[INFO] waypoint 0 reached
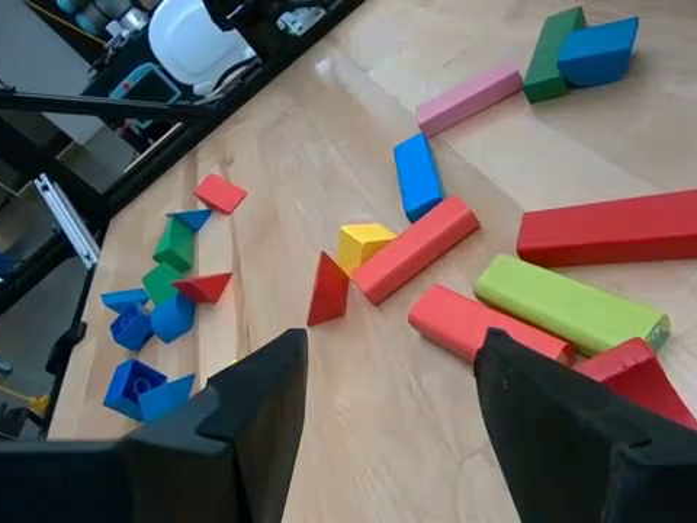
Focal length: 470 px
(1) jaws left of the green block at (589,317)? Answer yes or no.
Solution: yes
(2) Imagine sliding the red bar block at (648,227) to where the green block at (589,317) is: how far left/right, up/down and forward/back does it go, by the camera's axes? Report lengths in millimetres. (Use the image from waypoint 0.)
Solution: 28 left; 36 down; 8 back
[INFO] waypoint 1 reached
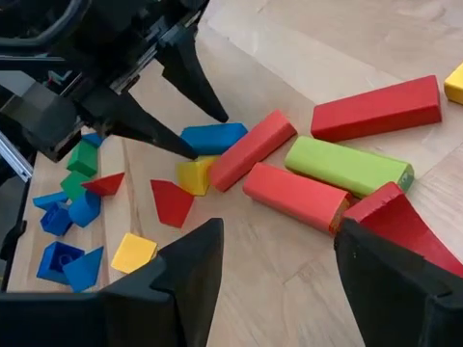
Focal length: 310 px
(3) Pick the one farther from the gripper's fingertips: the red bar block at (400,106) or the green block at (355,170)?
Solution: red bar block
